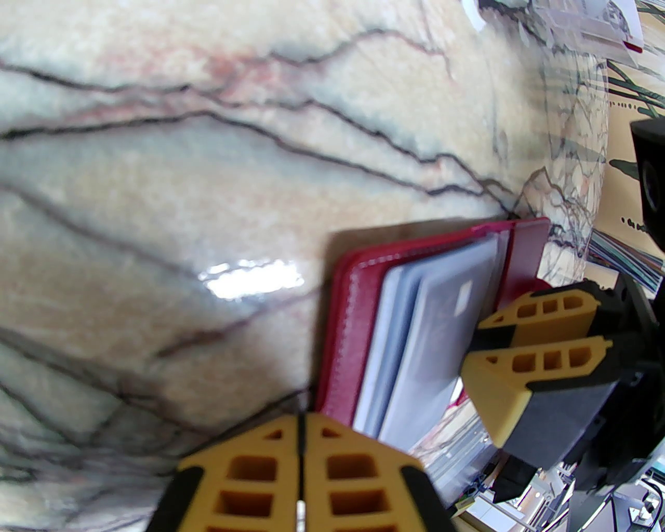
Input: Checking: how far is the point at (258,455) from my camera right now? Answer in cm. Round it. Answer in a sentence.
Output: Seen from the camera, the point at (258,455) lies at a depth of 7 cm.
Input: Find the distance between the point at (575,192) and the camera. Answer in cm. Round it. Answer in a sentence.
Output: The distance from the camera to the point at (575,192) is 24 cm.
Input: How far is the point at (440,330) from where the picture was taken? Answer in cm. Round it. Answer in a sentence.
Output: Measured from the camera, the point at (440,330) is 10 cm away.
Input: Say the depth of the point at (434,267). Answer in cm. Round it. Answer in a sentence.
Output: Relative to the camera, the point at (434,267) sits at a depth of 9 cm.
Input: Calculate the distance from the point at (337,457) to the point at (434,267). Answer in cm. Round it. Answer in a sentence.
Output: Going straight from the point at (337,457) to the point at (434,267) covers 5 cm.
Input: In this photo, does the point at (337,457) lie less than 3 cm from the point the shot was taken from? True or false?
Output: false
